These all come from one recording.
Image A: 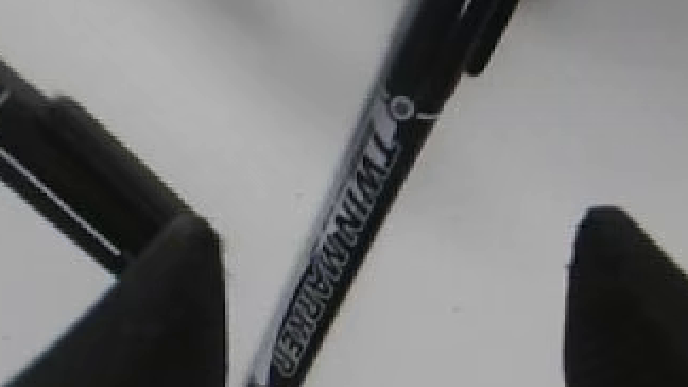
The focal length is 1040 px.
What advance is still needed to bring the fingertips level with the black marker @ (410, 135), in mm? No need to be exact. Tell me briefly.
Roughly 45 millimetres ahead of the tips.
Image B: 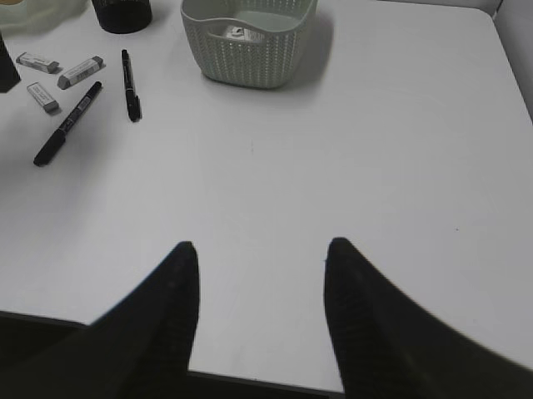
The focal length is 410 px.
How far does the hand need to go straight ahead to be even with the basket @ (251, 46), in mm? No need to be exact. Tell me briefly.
383 millimetres forward.
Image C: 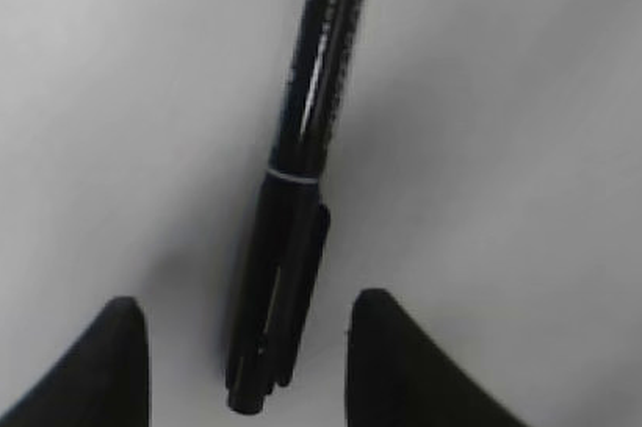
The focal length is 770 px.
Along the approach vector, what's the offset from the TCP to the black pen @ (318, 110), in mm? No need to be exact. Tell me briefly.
Around 19 millimetres to go.
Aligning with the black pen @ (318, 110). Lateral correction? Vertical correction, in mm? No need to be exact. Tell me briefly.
It needs 11 millimetres to the right and 33 millimetres up.
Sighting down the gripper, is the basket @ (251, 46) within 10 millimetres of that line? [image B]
no
